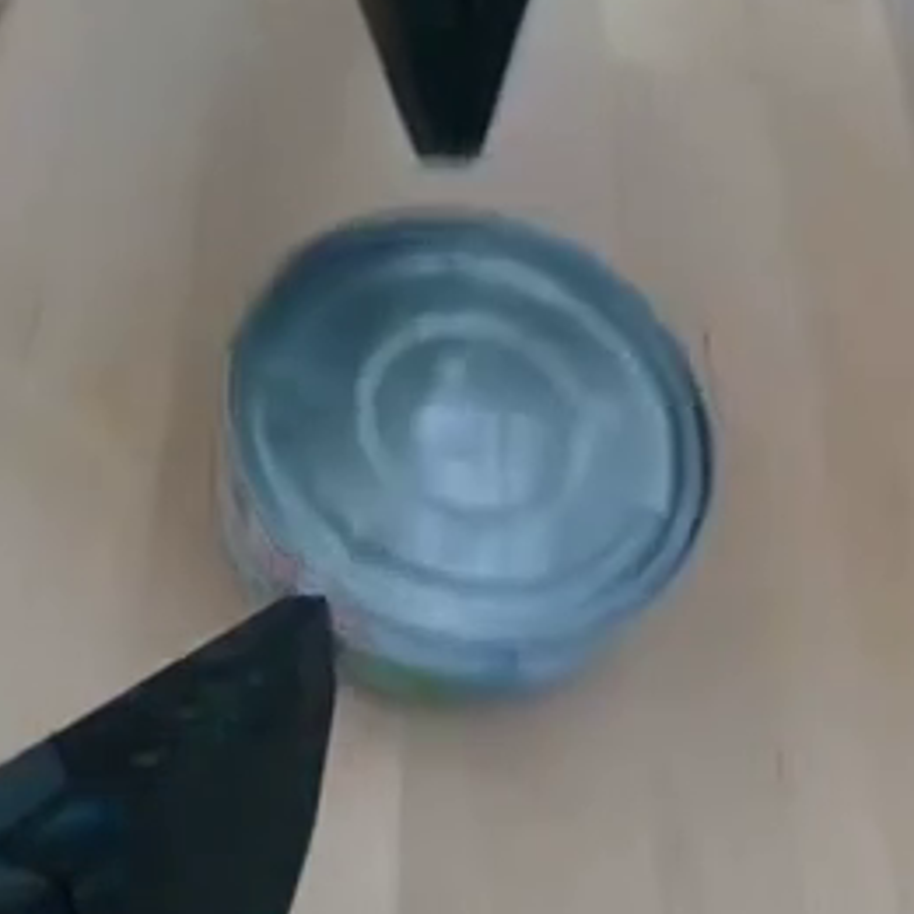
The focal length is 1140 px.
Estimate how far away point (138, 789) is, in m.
0.069
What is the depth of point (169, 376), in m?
0.217
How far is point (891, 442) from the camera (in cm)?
26.5
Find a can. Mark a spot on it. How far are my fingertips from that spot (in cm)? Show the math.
Where the fingertips would meet: pixel (634, 671), depth ≈ 10.9 cm
Can: pixel (464, 488), depth ≈ 19.6 cm
Ahead = object depth - fingertip depth = 19.6 - 10.9 = 8.7 cm
Right of the fingertips ≈ -2.1 cm
Down from the fingertips ≈ -1.6 cm
Total distance = sqrt(ahead^2 + right^2 + down^2) = sqrt(8.7^2 + (-2.1)^2 + (-1.6)^2) = 9.1 cm
